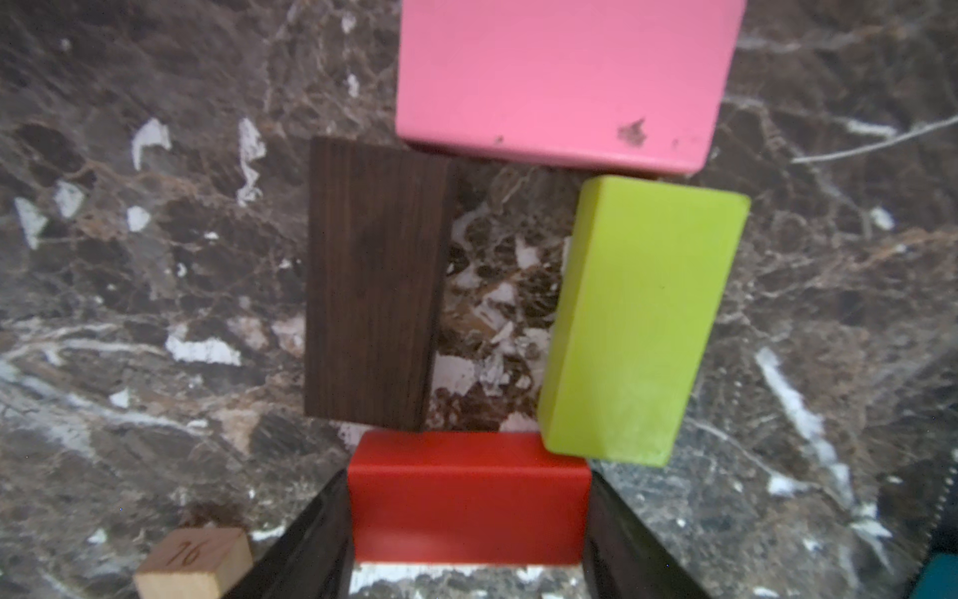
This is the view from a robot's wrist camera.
Operator: Which way is the tan block at pixel <197, 562>, left or right of the gripper jaws?
Robot: left
Operator: For alignment with the marble, what lateral step should the arm take? Roughly is fine.
Robot: left by 4 in
Operator: From the fingertips, how would one move along the gripper's axes to arrive at the pink block at pixel <590, 84>? Roughly is fine.
Robot: right by 1 in, up by 4 in, forward by 0 in
Operator: In this image, is the dark brown block at pixel <380, 192> less than 1 in from the tips of the fingers? Answer yes or no.
Robot: no
Operator: To line the tool tip up with the tan block at pixel <197, 562>, do you move up or down in the image?
Robot: down
Operator: Quick sanity check: is the lime green block at pixel <656, 235> closer than 2 in to the end effector tips? Answer yes or no.
Robot: no
